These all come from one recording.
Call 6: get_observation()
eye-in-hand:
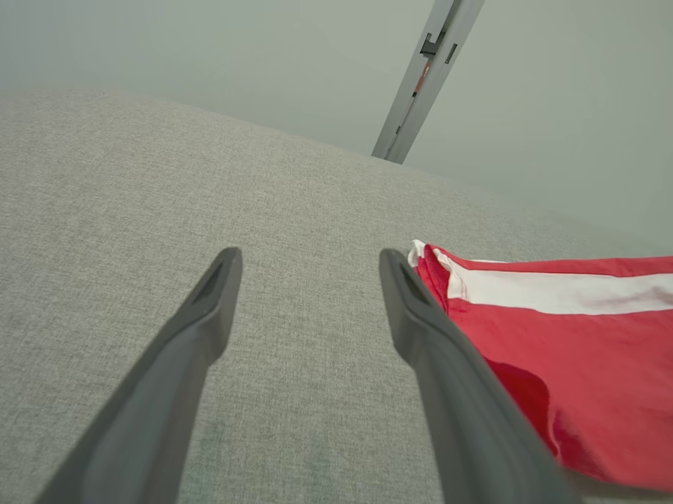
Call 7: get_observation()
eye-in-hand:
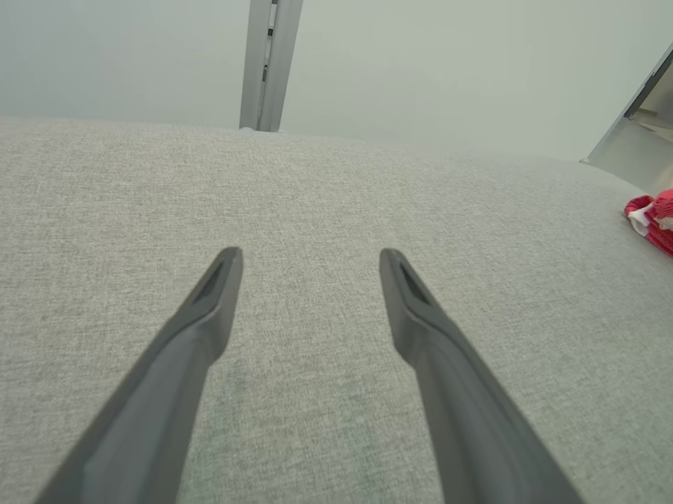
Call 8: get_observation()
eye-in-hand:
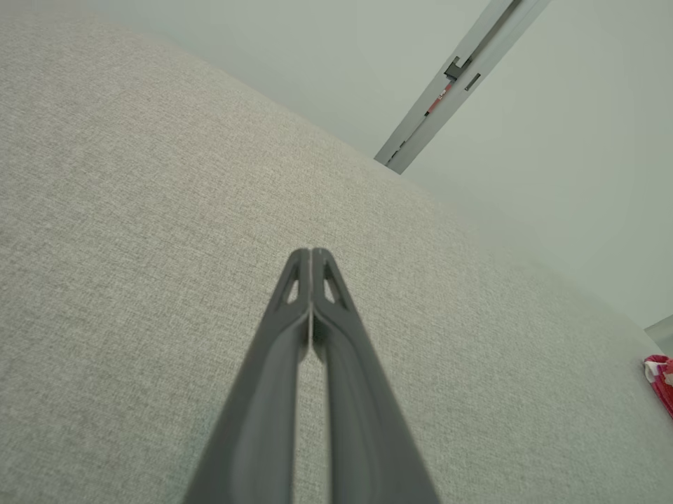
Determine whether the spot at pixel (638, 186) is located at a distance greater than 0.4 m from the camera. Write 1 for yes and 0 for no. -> 1
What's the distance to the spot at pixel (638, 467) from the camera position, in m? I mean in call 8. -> 0.301
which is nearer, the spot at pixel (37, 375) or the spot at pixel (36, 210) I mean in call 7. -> spot at pixel (37, 375)
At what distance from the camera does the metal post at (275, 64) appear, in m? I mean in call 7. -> 0.542
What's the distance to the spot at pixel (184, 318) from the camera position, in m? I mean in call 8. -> 0.166
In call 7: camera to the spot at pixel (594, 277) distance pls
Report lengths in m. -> 0.258
